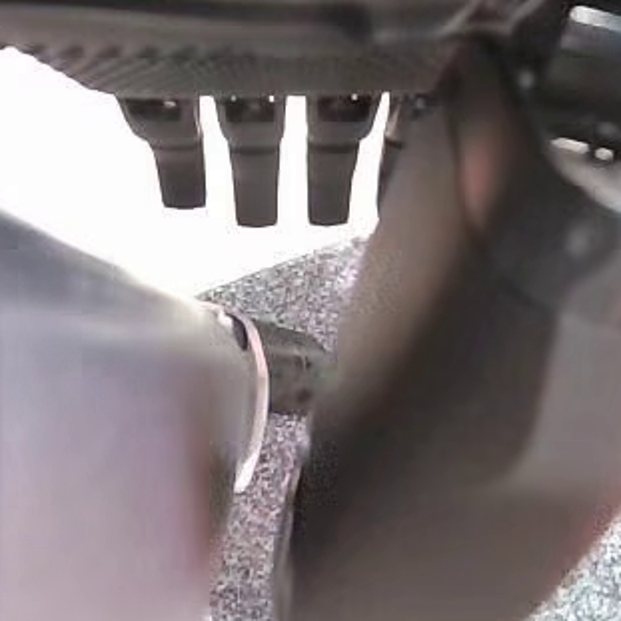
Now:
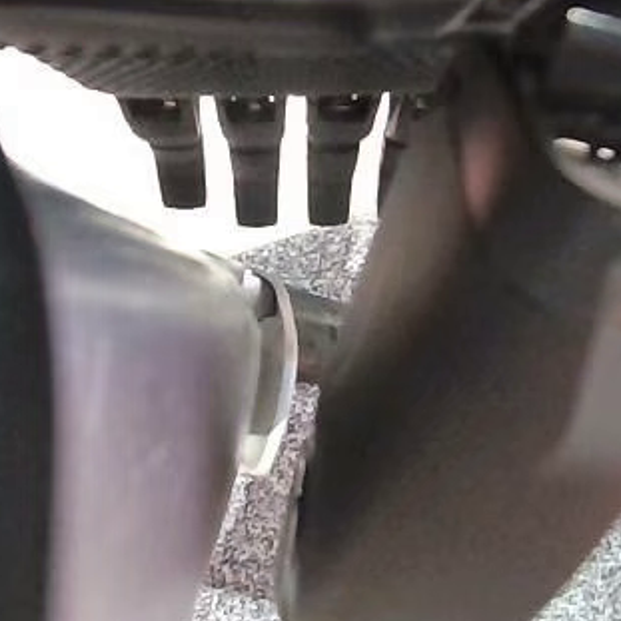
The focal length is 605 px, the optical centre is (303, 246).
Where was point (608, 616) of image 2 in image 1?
out of view
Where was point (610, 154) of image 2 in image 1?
on the gripper
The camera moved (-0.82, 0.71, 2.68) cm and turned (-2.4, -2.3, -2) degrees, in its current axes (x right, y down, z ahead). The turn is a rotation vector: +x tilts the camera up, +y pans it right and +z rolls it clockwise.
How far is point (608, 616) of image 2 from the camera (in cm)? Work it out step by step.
Match in image 1: out of view, so can't triangulate
Depth: about 47.0 cm
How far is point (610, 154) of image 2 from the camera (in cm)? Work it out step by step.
Match in image 1: it moves with the camera, so can't triangulate
Depth: about 5.8 cm
